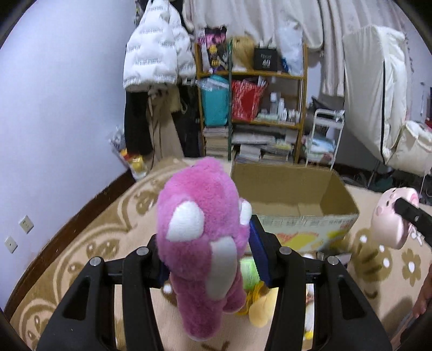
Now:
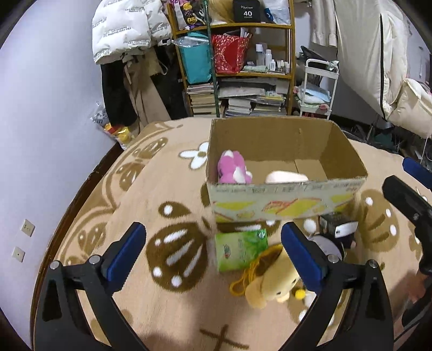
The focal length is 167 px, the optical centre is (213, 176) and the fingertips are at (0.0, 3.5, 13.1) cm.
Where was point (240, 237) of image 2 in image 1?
[248, 263]
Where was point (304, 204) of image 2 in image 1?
[304, 238]
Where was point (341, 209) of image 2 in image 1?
[336, 245]
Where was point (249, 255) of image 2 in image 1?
[254, 278]
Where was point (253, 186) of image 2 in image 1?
[263, 217]
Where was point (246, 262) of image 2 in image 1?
[251, 285]
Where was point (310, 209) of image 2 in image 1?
[308, 244]
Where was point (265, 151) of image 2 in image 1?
[272, 195]
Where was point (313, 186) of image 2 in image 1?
[312, 221]
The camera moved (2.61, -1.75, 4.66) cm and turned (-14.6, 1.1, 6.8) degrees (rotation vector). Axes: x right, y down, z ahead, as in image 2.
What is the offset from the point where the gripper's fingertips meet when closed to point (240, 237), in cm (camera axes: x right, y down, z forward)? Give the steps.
In image 1: (248, 263)
Lens distortion: too large to triangulate
Depth: about 21.7 cm
Right of the camera: about 3.6 cm
Down from the camera: about 8.5 cm
From the fingertips = (right, down, depth) - fingertips = (3.6, 8.5, 21.7) - (0.0, 3.5, 13.1) = (3.6, 5.0, 8.6) cm
Between the fingers? no
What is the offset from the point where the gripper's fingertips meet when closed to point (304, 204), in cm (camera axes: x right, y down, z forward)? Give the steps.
In image 1: (304, 238)
Lens distortion: too large to triangulate
Depth: about 21.8 cm
Right of the camera: about 13.5 cm
Down from the camera: about 4.1 cm
From the fingertips = (right, down, depth) - fingertips = (13.5, 4.1, 21.8) - (0.0, 3.5, 13.1) = (13.5, 0.6, 8.7) cm
Between the fingers? no
